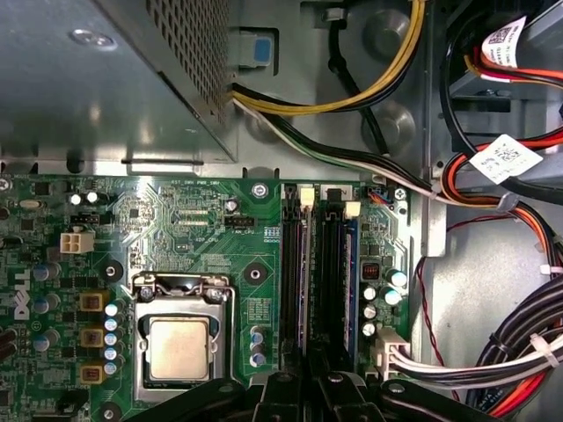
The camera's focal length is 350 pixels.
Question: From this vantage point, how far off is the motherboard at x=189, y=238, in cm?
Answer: 18.1 centimeters

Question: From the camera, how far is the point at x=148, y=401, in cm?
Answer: 17.7 centimeters

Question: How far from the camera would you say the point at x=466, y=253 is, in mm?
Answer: 197 millimeters

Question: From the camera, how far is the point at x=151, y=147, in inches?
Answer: 5.8 inches

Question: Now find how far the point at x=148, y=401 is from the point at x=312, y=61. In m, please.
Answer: 0.200 meters

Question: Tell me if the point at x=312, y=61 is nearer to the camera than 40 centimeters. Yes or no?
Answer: yes

